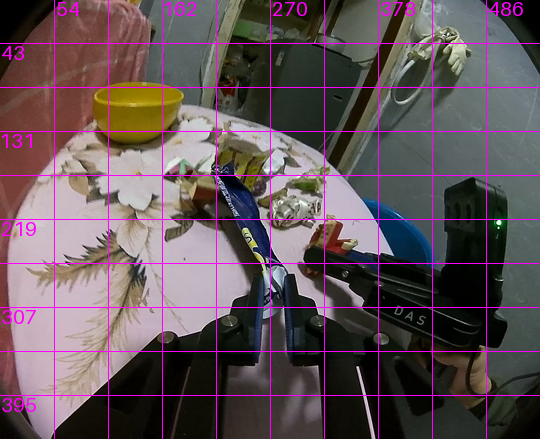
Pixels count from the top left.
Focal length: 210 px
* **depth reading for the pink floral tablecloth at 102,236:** 0.117 metres
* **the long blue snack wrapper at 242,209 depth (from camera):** 0.154 metres
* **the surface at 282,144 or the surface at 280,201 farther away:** the surface at 282,144
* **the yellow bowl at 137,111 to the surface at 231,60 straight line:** 1.506 metres
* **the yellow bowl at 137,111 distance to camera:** 0.174 metres
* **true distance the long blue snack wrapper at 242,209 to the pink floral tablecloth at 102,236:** 0.113 metres
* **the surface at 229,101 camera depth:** 1.345 metres
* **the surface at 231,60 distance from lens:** 1.162 metres
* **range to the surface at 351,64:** 0.876 metres
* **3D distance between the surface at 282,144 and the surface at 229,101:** 1.357 metres
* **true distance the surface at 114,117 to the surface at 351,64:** 1.283 metres
